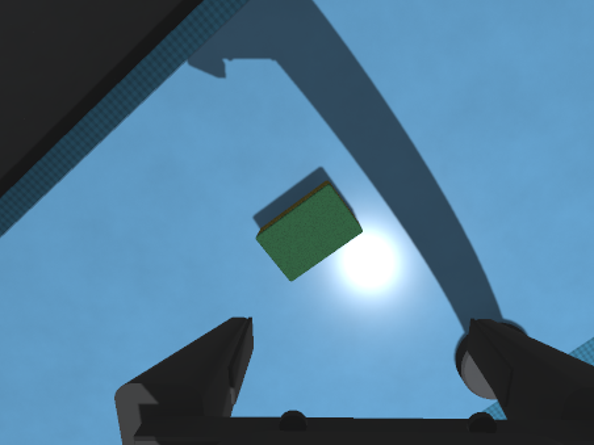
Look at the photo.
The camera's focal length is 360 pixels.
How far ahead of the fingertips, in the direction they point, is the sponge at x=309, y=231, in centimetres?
23.2 centimetres
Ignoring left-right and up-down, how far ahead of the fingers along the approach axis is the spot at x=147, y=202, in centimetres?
26.2 centimetres
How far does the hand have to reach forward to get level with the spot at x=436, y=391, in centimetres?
26.9 centimetres
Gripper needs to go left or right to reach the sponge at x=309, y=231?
left
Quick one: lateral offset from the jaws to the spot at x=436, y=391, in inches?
4.9 inches to the right
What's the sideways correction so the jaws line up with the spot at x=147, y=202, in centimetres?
19.3 centimetres to the left
